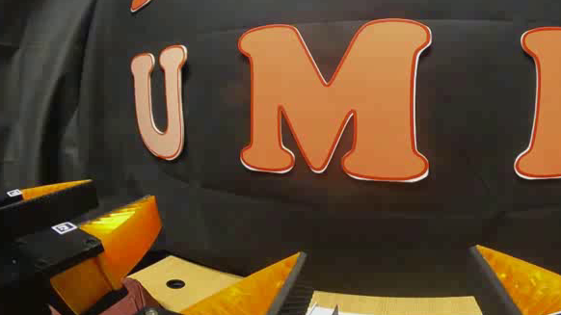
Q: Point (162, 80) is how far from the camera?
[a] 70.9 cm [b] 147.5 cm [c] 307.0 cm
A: a
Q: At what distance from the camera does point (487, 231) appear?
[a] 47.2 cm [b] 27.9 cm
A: a
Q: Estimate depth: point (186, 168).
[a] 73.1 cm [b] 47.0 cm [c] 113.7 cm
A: a
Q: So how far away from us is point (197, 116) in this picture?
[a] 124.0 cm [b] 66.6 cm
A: b
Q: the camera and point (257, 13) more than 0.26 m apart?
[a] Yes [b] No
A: a
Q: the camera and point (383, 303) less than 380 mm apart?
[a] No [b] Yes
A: a
